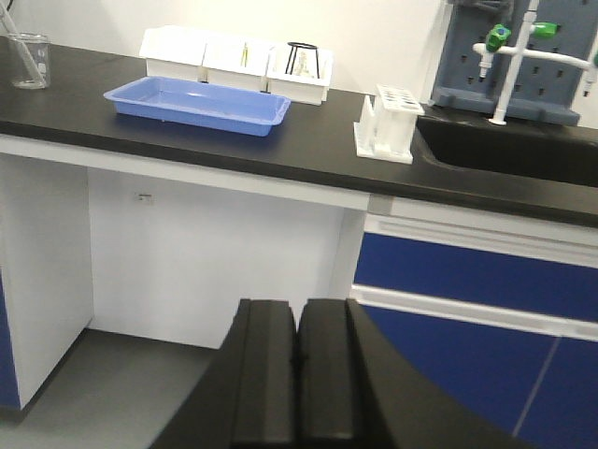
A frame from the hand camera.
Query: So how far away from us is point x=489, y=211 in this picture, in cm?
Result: around 75.2 cm
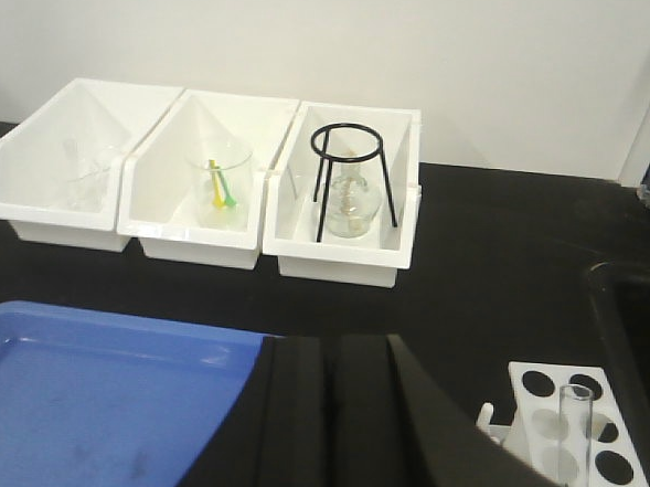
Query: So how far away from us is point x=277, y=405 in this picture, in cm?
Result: around 9.0 cm
